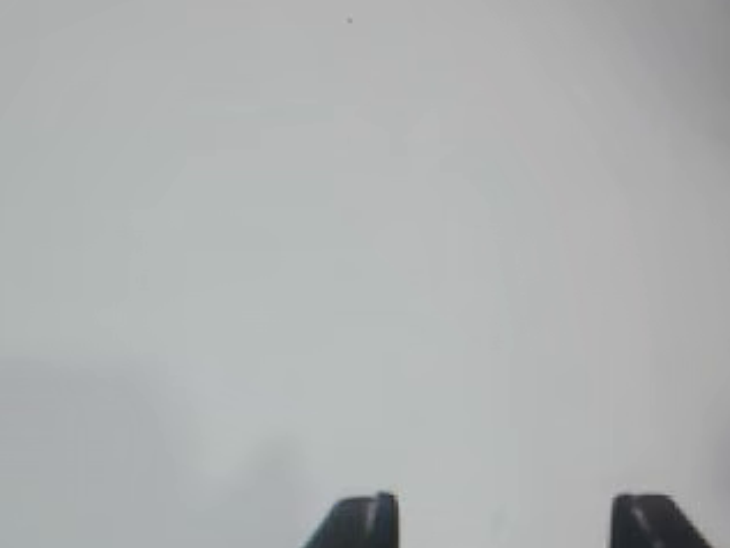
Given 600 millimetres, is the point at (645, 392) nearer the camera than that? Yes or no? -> yes
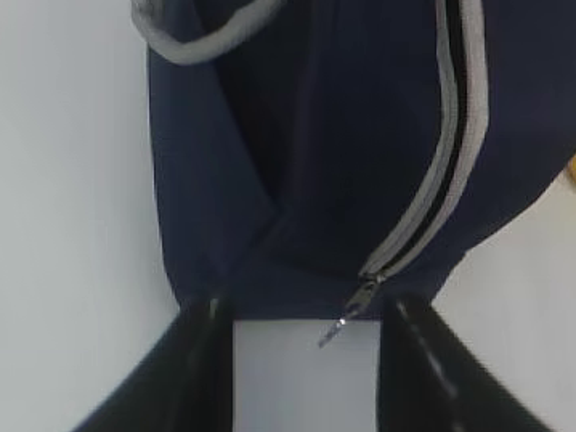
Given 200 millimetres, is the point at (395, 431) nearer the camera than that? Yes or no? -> yes
